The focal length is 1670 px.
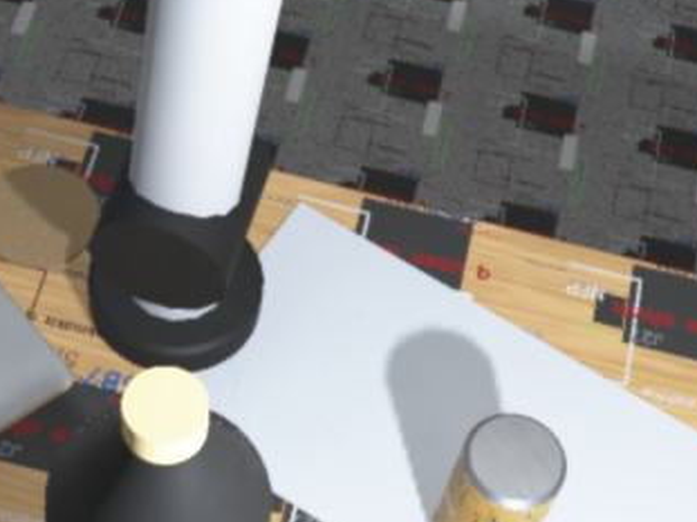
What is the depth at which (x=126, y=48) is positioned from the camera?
2.231 m

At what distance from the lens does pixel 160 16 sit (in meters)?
0.903

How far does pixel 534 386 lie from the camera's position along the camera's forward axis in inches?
47.11

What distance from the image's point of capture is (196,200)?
102.8 centimetres

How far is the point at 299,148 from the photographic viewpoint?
85.71 inches

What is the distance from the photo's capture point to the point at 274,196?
1.260 meters
